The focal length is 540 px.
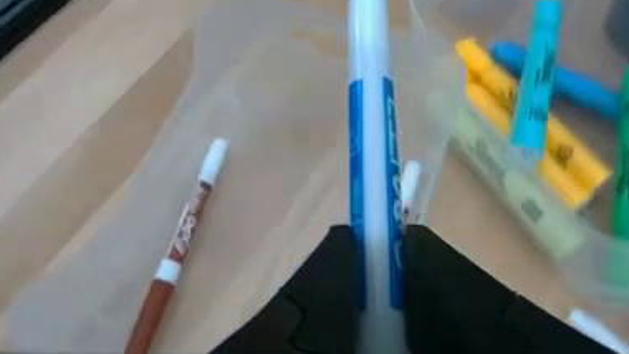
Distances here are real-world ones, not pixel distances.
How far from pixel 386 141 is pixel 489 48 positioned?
269mm

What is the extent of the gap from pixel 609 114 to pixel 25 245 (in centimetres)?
34.5

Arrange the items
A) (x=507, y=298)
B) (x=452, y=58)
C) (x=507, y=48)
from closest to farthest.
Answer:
1. (x=507, y=298)
2. (x=452, y=58)
3. (x=507, y=48)

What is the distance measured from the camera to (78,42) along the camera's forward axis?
0.384 metres

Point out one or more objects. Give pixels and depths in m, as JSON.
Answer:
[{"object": "brown-red marker", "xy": [177, 253], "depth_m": 0.287}, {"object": "blue-and-white marker", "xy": [369, 105], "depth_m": 0.112}, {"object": "blue barrel", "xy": [369, 229], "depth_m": 0.103}]

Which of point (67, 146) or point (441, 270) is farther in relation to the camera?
point (67, 146)

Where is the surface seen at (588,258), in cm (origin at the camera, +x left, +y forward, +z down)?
(-13.7, 26.8, 4.1)

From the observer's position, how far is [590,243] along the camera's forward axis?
0.270m

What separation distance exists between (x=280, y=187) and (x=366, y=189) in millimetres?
212

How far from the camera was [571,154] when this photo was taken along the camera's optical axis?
0.292 metres

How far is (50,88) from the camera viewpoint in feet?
1.196

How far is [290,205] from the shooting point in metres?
0.311

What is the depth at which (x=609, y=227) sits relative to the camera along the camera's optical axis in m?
0.286

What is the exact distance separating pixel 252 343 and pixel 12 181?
324mm

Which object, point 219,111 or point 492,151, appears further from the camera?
point 219,111

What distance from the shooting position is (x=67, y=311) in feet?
0.941

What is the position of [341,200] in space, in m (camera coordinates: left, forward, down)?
(-0.016, 0.310, 0.014)

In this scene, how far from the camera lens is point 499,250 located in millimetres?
292
